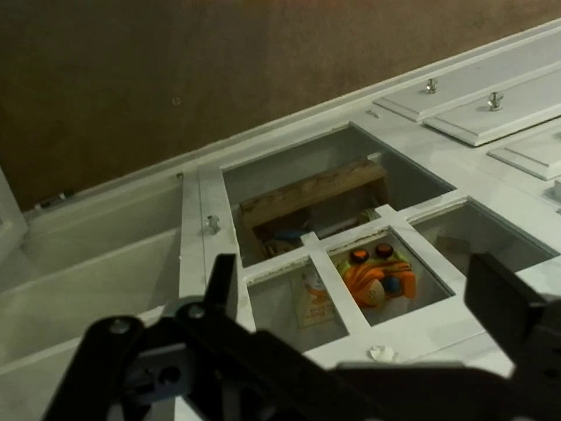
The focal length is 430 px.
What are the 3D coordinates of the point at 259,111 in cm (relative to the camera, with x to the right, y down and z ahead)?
(-5.8, -27.4, 119.3)

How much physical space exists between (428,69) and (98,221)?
98.4 centimetres

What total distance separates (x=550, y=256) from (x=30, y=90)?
1.130 metres

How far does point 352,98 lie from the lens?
120.9 centimetres

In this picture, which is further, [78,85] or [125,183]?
[125,183]

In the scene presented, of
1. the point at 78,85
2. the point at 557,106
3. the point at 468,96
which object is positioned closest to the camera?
the point at 557,106

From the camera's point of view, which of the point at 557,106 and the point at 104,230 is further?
the point at 104,230

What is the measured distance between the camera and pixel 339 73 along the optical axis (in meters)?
1.190

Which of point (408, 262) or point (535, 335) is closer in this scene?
point (535, 335)

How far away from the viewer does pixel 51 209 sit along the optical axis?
1161mm

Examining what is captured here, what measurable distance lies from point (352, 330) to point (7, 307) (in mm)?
758

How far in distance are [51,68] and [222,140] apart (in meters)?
0.452

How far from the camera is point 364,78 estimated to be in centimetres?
121.2

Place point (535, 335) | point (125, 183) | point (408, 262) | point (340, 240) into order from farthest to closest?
point (125, 183) → point (340, 240) → point (408, 262) → point (535, 335)

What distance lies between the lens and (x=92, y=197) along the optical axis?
3.781ft

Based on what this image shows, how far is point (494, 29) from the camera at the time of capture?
1224 mm

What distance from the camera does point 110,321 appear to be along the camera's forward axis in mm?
106

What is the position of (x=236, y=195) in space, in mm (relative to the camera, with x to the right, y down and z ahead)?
(-110, -39, 1080)

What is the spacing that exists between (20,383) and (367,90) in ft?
3.434

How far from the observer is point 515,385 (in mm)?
81

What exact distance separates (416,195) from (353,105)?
50.1cm

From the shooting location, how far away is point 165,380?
0.372 feet

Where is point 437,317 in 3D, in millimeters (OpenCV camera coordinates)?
(167, 115, 460)
